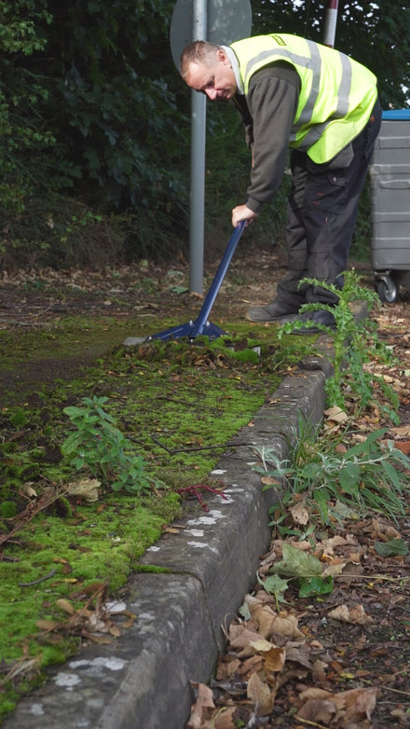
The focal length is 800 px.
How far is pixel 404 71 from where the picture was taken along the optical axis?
1422cm

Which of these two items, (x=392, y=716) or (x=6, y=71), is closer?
(x=392, y=716)

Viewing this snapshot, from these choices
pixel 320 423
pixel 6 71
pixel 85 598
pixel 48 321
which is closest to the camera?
pixel 85 598

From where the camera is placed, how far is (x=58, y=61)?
314 inches

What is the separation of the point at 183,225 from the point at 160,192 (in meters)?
0.63

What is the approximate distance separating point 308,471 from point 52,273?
559 centimetres

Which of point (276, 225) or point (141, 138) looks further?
point (276, 225)

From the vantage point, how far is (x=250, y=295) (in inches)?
292

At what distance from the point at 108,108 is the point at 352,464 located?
6.37 m

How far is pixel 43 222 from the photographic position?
7.69m

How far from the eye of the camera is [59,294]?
6.46m

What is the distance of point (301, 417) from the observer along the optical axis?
2.77 metres

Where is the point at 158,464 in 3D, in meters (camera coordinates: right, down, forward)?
(-0.13, 0.28, 2.20)

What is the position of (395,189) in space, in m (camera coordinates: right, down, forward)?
(1.77, -1.63, 7.45)

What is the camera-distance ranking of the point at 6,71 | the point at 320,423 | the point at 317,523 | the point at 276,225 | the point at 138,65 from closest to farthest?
the point at 317,523 → the point at 320,423 → the point at 6,71 → the point at 138,65 → the point at 276,225

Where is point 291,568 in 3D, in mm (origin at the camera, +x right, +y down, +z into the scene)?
(220, 519, 2043)

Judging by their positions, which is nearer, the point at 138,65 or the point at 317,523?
the point at 317,523

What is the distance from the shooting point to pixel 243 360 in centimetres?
374

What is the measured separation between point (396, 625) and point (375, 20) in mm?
13478

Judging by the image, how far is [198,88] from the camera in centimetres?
430

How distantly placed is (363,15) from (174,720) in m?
14.0

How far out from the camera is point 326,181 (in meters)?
4.76

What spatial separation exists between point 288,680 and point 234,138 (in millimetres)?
11314
